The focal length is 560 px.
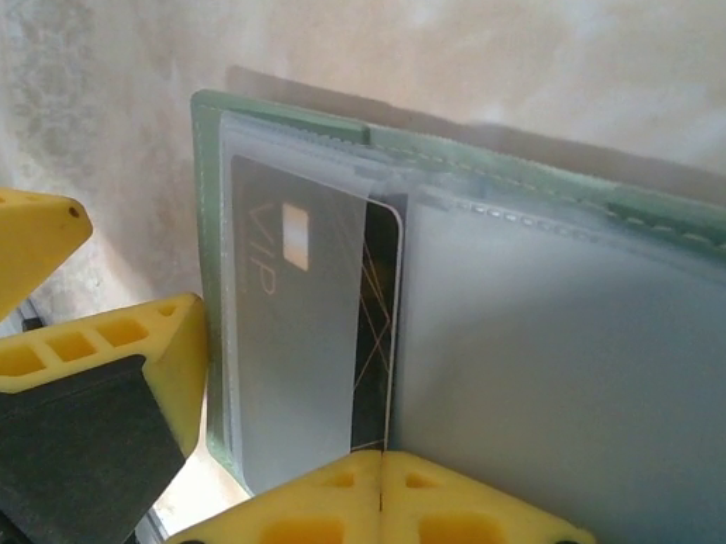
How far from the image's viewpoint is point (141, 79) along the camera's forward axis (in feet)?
0.596

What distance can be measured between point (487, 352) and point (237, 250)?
7.1 centimetres

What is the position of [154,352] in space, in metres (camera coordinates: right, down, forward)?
(-0.047, 0.018, 0.125)

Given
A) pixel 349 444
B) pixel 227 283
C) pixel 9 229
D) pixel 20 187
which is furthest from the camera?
pixel 20 187

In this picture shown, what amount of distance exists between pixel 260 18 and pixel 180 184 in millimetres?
64

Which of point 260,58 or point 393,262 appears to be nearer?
point 393,262

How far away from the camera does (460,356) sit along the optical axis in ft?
0.270

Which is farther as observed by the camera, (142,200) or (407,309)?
(142,200)

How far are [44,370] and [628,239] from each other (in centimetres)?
11.1

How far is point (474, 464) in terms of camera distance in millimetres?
84

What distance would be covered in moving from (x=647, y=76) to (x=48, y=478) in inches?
4.87

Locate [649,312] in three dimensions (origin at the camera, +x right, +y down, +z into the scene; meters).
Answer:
(0.032, 0.005, 0.061)

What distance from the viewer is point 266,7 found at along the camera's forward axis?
12.0 cm

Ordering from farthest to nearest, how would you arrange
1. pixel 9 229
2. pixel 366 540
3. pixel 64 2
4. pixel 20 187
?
pixel 20 187 > pixel 64 2 > pixel 9 229 > pixel 366 540

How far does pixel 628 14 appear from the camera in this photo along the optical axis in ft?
0.206

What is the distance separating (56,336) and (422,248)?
88 millimetres

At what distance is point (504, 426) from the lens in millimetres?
78

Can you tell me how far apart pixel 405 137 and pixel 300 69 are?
0.038 m

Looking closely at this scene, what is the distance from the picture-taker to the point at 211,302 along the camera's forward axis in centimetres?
14.6

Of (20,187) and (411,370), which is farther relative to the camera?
(20,187)

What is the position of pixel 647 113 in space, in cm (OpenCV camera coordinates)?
(3.3, -1.8, 6.3)

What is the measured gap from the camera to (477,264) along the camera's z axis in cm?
7.7

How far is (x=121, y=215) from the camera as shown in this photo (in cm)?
21.6
